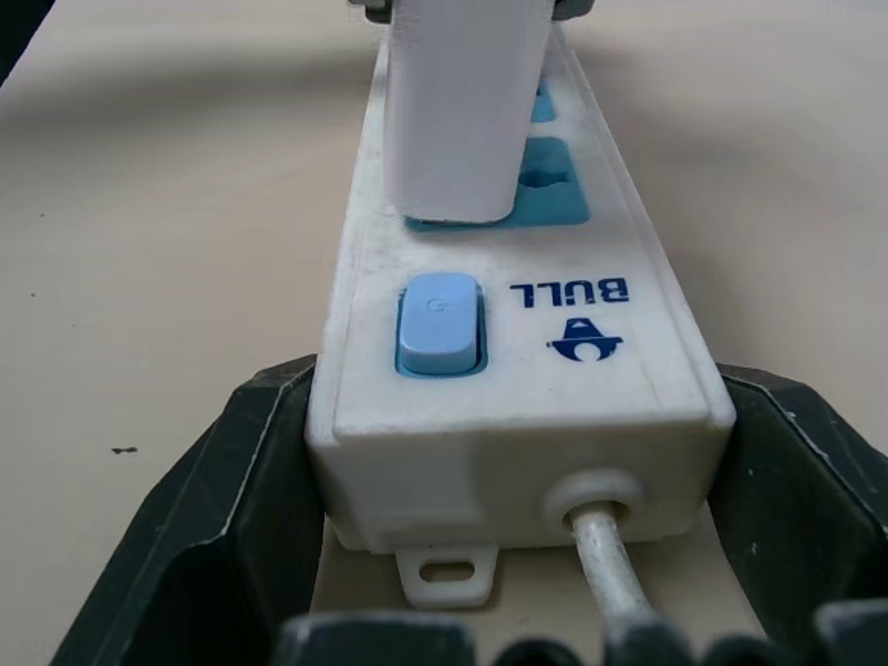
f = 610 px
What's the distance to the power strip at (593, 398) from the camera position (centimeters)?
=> It's 7.6 cm away.
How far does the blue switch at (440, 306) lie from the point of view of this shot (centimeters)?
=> It's roughly 8.4 cm from the lens.
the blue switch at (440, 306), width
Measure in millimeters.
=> Probably around 11 mm.
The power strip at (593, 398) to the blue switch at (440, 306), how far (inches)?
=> Around 1.0 in.
